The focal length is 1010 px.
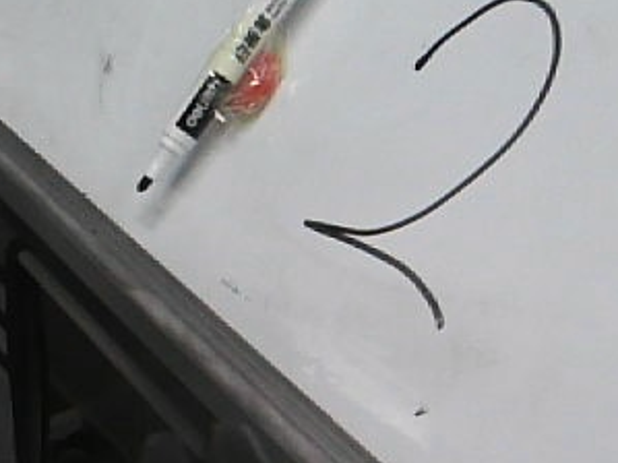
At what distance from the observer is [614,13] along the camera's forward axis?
350 millimetres

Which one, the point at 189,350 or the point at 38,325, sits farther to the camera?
the point at 38,325

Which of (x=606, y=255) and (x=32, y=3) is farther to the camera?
(x=32, y=3)

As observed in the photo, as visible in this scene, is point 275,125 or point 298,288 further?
point 275,125

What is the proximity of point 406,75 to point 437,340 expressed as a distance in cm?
10.6

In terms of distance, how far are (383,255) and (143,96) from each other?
16.3 cm

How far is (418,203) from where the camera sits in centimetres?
36.5

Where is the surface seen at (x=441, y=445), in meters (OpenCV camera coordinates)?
(0.041, 0.068, 0.327)

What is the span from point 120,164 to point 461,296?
0.19 metres

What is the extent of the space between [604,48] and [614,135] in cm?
3.3

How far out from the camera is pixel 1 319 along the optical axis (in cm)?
68.3

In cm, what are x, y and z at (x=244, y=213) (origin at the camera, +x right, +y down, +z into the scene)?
(-2.6, -0.7, 40.7)

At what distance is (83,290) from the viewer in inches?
20.37

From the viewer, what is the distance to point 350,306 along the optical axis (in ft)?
1.20

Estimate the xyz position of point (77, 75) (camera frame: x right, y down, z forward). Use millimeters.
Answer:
(-117, -79, 502)

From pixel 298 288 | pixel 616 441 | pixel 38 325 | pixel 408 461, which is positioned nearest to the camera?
pixel 616 441

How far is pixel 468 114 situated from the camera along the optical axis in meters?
0.37

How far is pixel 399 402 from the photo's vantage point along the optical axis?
1.117 ft

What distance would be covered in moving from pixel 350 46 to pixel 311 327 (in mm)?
117

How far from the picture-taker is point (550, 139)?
0.35m

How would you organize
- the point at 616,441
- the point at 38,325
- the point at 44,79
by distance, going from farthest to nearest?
the point at 38,325 > the point at 44,79 > the point at 616,441

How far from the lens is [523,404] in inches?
12.52

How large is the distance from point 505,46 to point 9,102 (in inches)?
10.89
